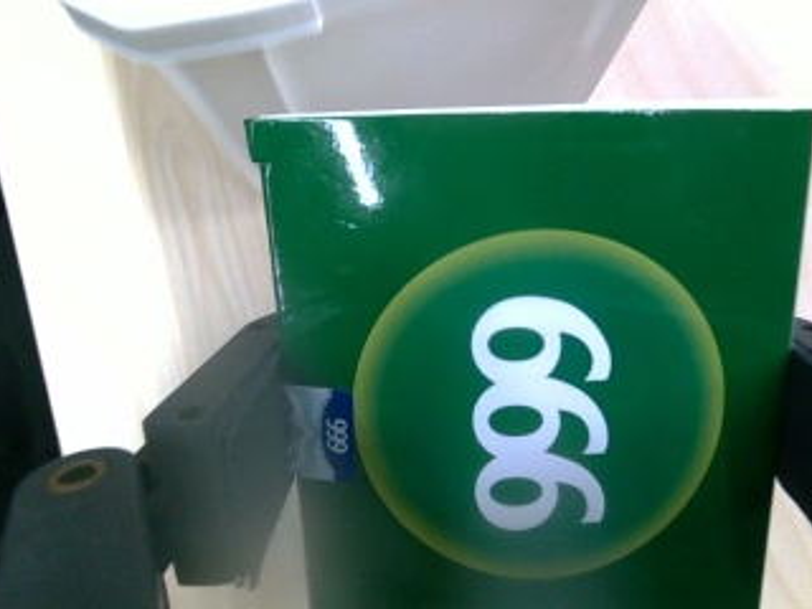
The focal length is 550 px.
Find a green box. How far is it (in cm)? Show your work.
Position in the image: (539, 257)
Edge pixels: (285, 359), (785, 359)
Apparent span = 785 - 285 = 500 px
Real span ≈ 7.2 cm
Depth = focal length × real span / apparent span = 550 × 7.2 / 500 = 7.9 cm
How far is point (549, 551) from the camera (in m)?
0.084
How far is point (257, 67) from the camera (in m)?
0.148
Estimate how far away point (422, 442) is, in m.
0.081
